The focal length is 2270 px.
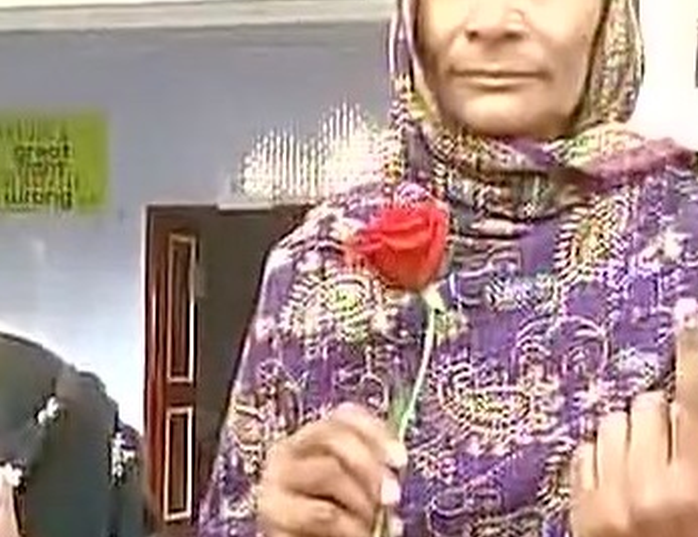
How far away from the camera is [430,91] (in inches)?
56.3

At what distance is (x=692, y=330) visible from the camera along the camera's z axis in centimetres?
119

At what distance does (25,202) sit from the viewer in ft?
17.1

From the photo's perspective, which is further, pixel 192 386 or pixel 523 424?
pixel 192 386

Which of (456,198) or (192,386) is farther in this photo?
(192,386)

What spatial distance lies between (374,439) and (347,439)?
0.01m

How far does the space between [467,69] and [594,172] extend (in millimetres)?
100

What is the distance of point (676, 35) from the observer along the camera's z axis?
3.26 m

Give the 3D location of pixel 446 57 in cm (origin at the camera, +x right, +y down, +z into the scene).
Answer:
(6, -13, 142)

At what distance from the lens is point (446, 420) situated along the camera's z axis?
135 centimetres

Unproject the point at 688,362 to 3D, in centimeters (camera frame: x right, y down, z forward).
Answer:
(18, 5, 119)

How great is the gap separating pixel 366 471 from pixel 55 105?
4.00m

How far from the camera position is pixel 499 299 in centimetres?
137

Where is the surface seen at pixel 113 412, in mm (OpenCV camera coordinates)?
(-155, 95, 1492)

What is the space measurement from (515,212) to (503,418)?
0.13 meters

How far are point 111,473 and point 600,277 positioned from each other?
0.34 meters

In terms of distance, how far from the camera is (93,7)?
3615 mm

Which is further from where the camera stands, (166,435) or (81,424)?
(166,435)

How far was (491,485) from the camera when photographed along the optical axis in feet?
4.37

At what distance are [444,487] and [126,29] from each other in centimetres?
262

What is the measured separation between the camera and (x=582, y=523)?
119 centimetres
